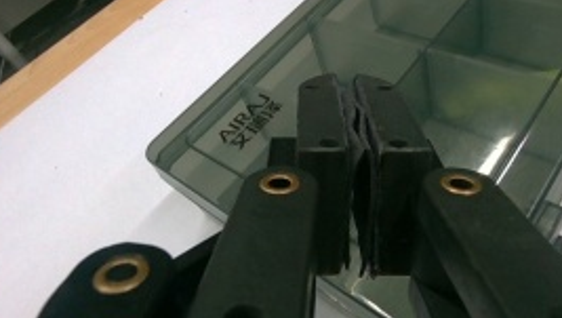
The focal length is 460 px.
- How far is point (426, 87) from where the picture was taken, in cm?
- Approx. 19 centimeters
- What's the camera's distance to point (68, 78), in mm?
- Approx. 327 millimeters
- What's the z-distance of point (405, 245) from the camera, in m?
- Approx. 0.09 meters
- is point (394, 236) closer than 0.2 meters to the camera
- Yes
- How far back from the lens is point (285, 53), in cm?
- Approx. 21 centimeters
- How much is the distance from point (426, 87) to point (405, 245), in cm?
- Approx. 11 centimeters
